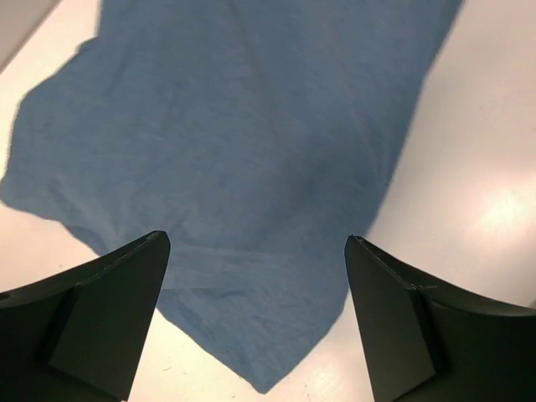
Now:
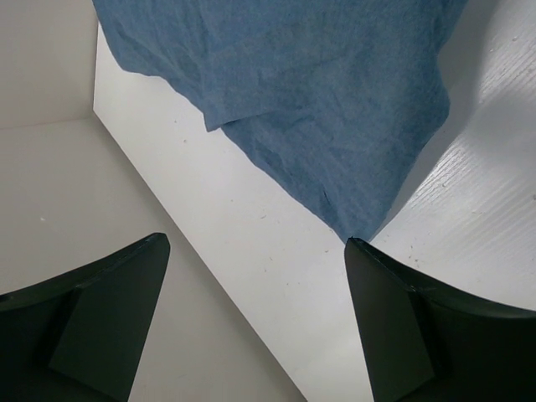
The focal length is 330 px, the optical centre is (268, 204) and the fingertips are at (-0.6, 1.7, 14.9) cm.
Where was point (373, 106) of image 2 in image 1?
[307, 302]
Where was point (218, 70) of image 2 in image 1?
[182, 256]
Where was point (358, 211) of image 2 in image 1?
[274, 364]
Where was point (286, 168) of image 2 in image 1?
[206, 326]
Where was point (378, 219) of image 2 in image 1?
[289, 370]
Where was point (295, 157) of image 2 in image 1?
[218, 318]
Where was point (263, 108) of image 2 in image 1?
[209, 285]
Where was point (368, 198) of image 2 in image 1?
[285, 356]
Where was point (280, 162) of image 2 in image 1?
[199, 321]
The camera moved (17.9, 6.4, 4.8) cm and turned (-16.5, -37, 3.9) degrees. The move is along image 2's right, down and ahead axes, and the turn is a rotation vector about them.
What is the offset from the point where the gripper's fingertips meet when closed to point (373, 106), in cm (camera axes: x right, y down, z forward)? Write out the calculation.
Same point in image 1: (307, 302)
Lens distortion: small
Corrected for the turn = (307, 302) rotated by (16.5, 37, -3.9) degrees = (581, 205)
Disparity in x = 581 - 373 = 208 px
Pixels from centre = 581 - 268 = 313 px
Depth = (focal length * move right - pixels from centre * move ahead) / disparity = (330 * 17.9 - 313 * 4.8) / 208 = (5907 - 1502.4) / 208 = 4404.6 / 208 = 21.2 cm
Right of the camera ≈ 6.9 cm
Down from the camera ≈ -6.3 cm
From the fingertips = (right, down, depth) - fingertips = (6.9, -6.3, 21.2) - (-0.6, 1.7, 14.9) = (7.5, -8.0, 6.3) cm
Between the fingers? no
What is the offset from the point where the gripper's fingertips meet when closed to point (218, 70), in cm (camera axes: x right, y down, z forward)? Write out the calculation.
Same point in image 1: (182, 256)
Lens distortion: small
Corrected for the turn = (182, 256) rotated by (16.5, 37, -3.9) degrees = (406, 155)
Disparity in x = 406 - 218 = 188 px
Pixels from centre = 406 - 268 = 138 px
Depth = (focal length * move right - pixels from centre * move ahead) / disparity = (330 * 17.9 - 138 * 4.8) / 188 = (5907 - 662.4) / 188 = 5244.6 / 188 = 27.9 cm
Right of the camera = (x - centre x) * depth / focal length = (218 - 268) * 27.9 / 330 = -4.2 cm
Down from the camera = (y - centre y) * depth / focal length = (70 - 204) * 27.9 / 330 = -11.3 cm
From the fingertips = (right, down, depth) - fingertips = (-4.2, -11.3, 27.9) - (-0.6, 1.7, 14.9) = (-3.6, -13.0, 13.0) cm
Between the fingers? no
